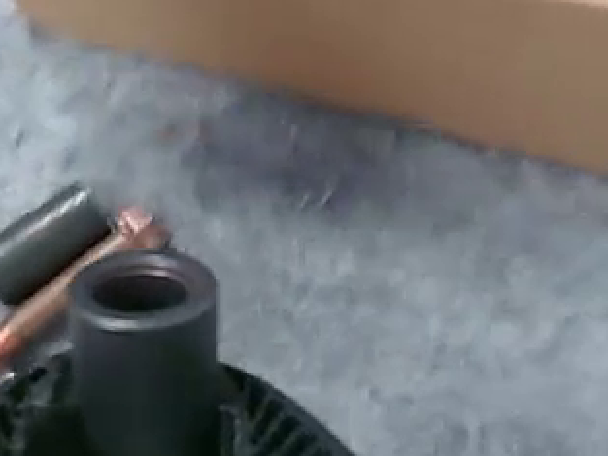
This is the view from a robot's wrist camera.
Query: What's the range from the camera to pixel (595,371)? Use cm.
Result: roughly 21.4 centimeters
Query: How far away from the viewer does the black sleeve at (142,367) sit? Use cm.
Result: roughly 10.7 centimeters
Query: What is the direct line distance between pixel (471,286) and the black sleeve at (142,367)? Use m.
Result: roughly 0.128 meters
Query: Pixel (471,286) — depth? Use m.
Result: roughly 0.220 meters
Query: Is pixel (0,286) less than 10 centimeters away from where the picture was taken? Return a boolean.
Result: false
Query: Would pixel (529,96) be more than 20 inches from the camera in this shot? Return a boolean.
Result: false
